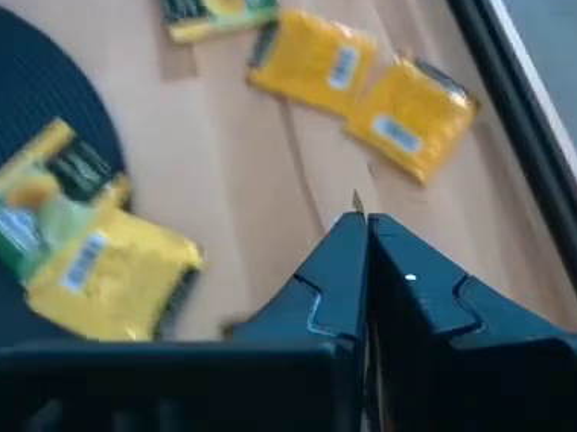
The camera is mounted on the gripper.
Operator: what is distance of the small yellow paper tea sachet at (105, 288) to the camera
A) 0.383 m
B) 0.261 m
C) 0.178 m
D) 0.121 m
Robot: B)
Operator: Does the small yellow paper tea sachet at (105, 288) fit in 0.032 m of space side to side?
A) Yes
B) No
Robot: B)
